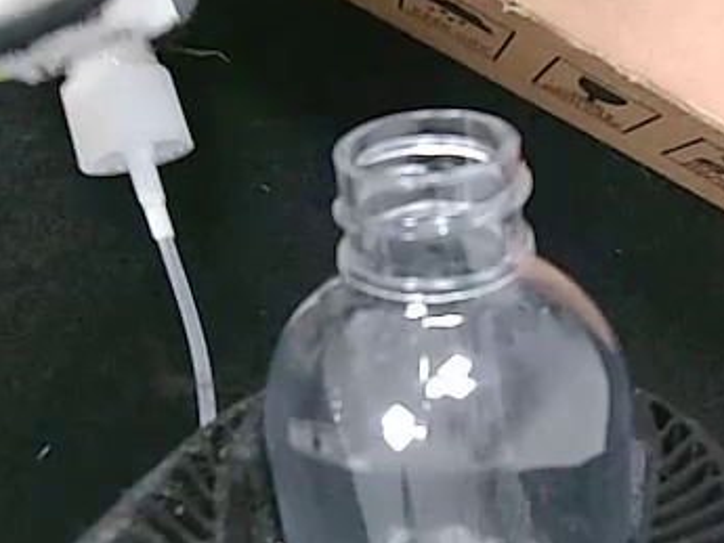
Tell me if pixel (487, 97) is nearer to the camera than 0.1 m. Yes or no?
no
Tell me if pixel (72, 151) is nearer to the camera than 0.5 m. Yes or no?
yes
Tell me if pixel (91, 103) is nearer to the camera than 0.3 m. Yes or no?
yes
